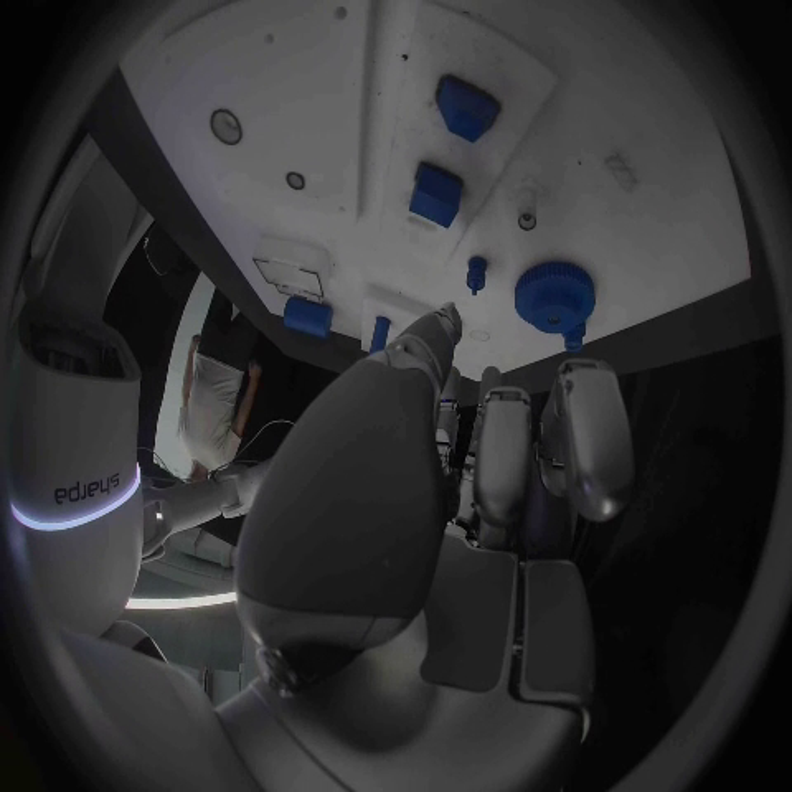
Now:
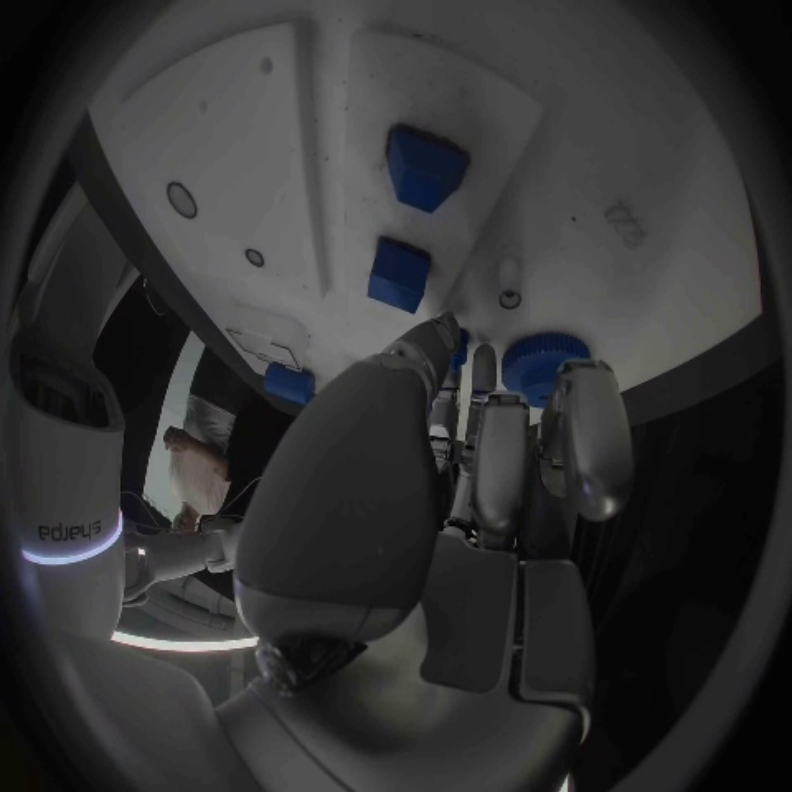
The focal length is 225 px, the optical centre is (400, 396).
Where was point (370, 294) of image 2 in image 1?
[411, 208]
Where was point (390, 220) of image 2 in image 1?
[433, 148]
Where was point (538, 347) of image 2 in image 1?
[549, 272]
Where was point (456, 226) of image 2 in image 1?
[486, 158]
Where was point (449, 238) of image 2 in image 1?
[480, 167]
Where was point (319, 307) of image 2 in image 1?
[350, 232]
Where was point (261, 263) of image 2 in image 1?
[301, 186]
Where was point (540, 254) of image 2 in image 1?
[552, 189]
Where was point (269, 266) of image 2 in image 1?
[309, 189]
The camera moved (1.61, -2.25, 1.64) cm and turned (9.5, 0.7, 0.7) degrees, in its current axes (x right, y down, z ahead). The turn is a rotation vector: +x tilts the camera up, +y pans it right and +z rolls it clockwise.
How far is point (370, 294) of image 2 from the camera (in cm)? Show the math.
Same point in image 1: (411, 208)
Lens distortion: too large to triangulate
Depth by eye ≈ 8.7 cm
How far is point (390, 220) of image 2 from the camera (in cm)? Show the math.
Same point in image 1: (433, 148)
Lens distortion: too large to triangulate
Depth by eye ≈ 7.4 cm
